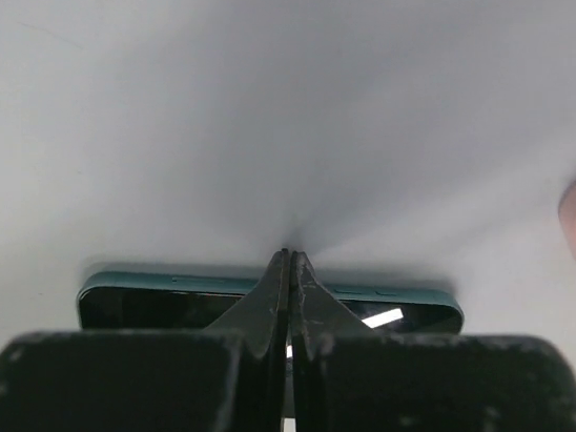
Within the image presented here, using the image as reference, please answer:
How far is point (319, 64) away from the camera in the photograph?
116mm

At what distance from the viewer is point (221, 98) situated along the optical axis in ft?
0.390

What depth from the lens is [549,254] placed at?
0.508ft

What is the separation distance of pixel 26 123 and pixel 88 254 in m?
0.047

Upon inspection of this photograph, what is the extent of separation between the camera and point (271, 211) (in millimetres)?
138

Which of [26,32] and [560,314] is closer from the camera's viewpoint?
[26,32]

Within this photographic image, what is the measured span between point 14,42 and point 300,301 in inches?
3.97

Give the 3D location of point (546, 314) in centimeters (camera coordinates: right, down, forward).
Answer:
(10.9, 4.2, 17.1)

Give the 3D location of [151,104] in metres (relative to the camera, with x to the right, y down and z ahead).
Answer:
(-0.039, -0.032, 0.118)

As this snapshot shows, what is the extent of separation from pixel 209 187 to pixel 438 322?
0.327ft

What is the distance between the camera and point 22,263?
0.143 m

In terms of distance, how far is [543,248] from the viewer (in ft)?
0.502

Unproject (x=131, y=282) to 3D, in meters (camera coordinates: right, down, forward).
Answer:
(-0.055, 0.023, 0.144)

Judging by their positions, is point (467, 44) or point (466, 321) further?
point (466, 321)

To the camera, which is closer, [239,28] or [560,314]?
[239,28]

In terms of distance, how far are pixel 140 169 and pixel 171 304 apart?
1.97 inches

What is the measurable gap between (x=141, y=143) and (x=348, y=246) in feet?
0.253

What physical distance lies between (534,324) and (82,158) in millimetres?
187

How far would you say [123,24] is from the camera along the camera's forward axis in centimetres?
10.8

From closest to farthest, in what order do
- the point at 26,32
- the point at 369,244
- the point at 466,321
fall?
the point at 26,32 → the point at 369,244 → the point at 466,321

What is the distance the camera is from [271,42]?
0.367ft

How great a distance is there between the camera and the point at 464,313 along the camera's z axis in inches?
6.20

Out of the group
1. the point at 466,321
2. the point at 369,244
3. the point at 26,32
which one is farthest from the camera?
the point at 466,321
